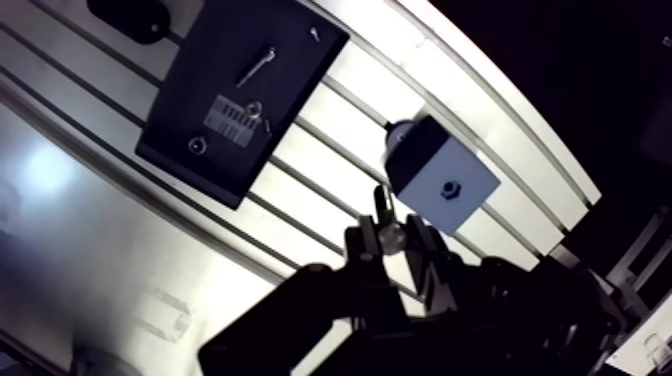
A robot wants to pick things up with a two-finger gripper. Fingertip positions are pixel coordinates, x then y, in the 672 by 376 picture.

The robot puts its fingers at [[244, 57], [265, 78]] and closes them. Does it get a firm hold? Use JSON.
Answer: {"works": true}

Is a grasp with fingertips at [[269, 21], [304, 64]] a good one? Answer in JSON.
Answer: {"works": false, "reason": "misses"}

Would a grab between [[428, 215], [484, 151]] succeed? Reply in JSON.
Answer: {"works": true}

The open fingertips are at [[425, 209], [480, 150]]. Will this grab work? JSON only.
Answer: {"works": true}

